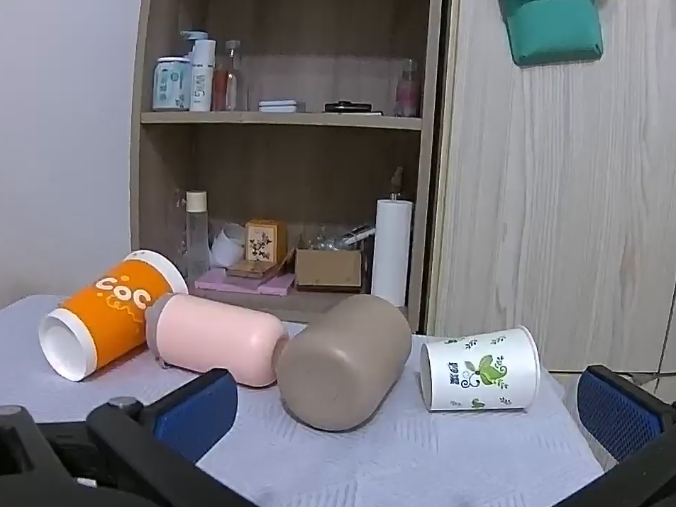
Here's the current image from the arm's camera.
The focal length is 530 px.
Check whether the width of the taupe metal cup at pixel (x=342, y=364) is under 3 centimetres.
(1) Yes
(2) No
(2)

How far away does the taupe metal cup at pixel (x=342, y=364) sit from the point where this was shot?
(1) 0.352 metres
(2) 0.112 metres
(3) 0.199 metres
(1)

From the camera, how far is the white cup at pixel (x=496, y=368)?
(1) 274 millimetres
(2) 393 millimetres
(2)

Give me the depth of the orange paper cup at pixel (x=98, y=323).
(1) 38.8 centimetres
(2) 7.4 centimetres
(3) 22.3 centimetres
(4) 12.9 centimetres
(1)

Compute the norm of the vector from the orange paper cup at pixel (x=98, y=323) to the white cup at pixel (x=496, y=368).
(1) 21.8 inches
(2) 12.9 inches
(2)

